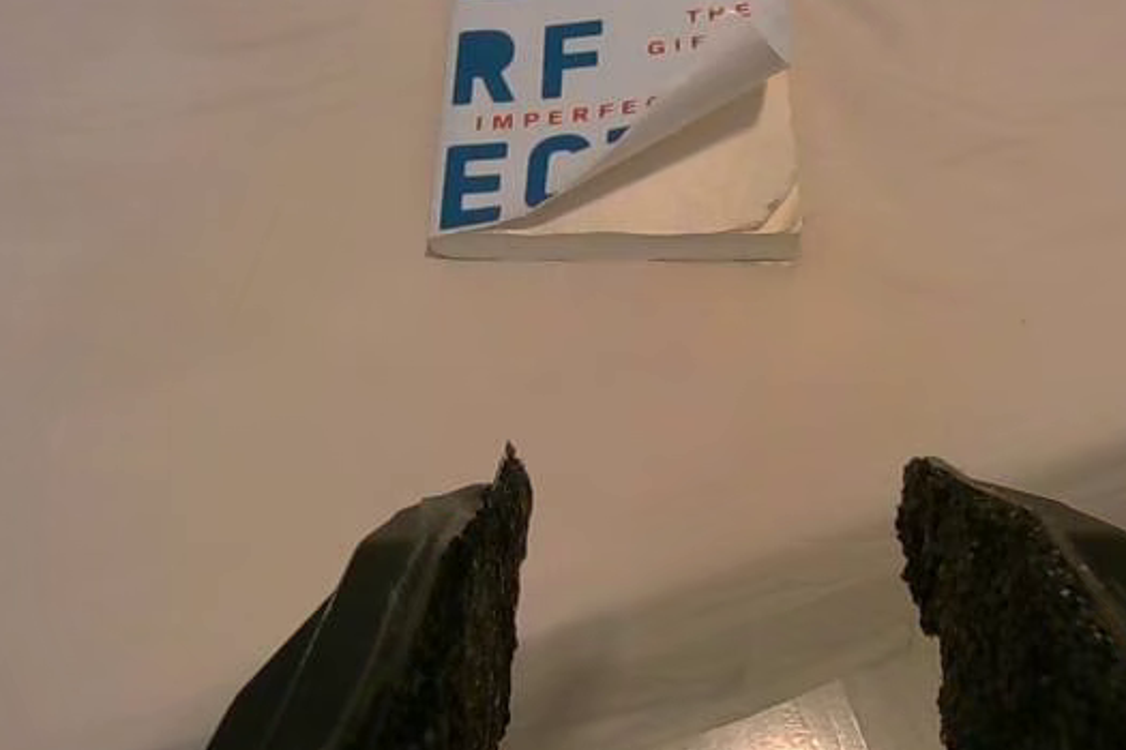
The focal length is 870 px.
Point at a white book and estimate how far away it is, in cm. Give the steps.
Location: (618, 123)
Edge pixels: (445, 92), (788, 92)
Size in pixels = 788 − 445 = 343 px
Actual size ≈ 10.7 cm
Depth = focal length × actual size ÷ size in pixels = 870 × 10.7 ÷ 343 = 27.1 cm
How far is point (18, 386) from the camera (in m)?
0.243
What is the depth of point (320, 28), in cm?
28.1
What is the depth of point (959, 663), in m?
0.091
